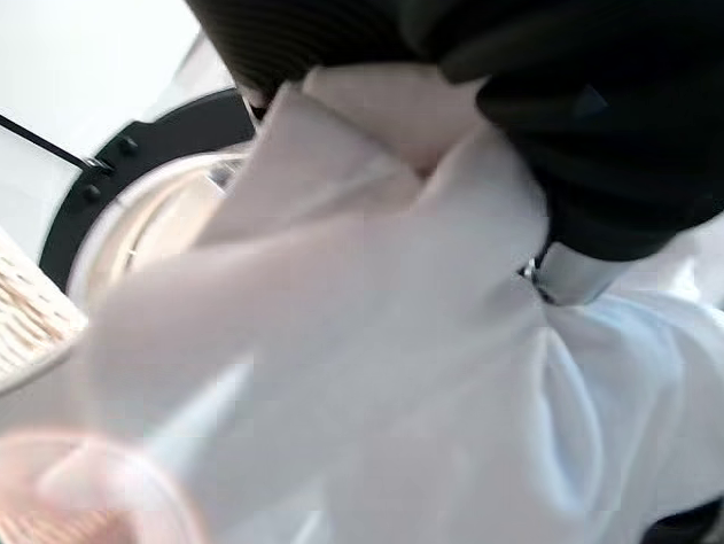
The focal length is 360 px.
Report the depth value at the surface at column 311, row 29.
The surface at column 311, row 29 sits about 7.0 cm away.
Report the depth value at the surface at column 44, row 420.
The surface at column 44, row 420 sits about 8.3 cm away.
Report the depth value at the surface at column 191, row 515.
The surface at column 191, row 515 sits about 8.6 cm away.
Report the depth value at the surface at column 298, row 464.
The surface at column 298, row 464 sits about 10.2 cm away.
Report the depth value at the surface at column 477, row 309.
The surface at column 477, row 309 sits about 9.8 cm away.
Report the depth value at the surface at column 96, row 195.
The surface at column 96, row 195 sits about 38.1 cm away.
